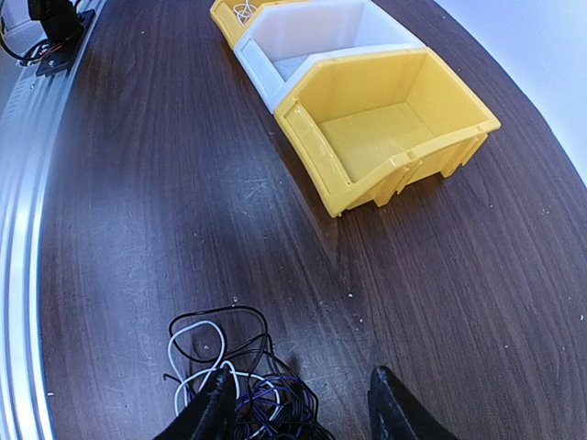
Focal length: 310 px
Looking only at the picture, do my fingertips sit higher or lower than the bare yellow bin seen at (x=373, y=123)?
lower
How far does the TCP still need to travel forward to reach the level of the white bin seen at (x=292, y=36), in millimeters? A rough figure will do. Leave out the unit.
330
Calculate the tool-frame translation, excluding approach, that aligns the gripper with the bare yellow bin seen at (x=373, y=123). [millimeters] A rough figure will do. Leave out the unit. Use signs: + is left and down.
(-80, -52)
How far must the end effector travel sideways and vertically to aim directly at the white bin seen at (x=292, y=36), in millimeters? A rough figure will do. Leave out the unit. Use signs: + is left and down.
(10, -155)
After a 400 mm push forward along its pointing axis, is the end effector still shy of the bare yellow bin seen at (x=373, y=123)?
no
